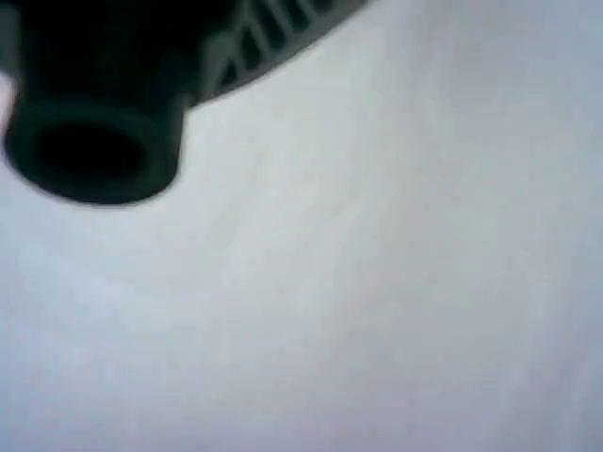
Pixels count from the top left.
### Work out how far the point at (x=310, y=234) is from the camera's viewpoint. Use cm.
23.2 cm.

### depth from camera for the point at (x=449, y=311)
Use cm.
24.3 cm.

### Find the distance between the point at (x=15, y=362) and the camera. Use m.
0.250 m.

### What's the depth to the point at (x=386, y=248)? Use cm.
23.4 cm.

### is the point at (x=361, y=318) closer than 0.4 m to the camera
Yes.

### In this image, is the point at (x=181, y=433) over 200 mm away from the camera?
Yes.

